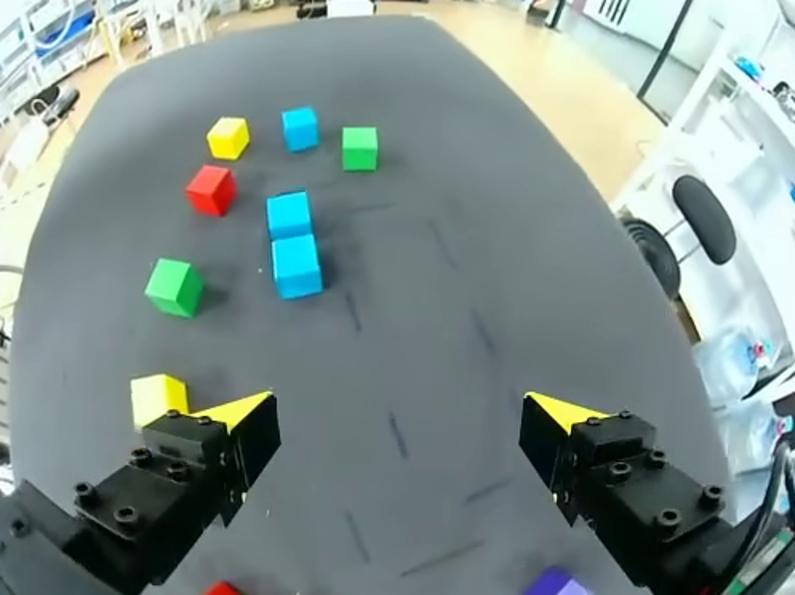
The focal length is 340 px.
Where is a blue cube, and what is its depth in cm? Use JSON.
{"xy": [296, 258], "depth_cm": 21.2}
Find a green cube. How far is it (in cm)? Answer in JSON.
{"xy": [360, 143], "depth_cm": 27.6}
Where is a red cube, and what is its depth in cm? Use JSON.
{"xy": [211, 194], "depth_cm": 23.1}
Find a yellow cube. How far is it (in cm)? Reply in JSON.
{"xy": [229, 135], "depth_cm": 26.5}
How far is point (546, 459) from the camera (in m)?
0.083
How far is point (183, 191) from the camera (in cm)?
26.3
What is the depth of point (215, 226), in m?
0.249
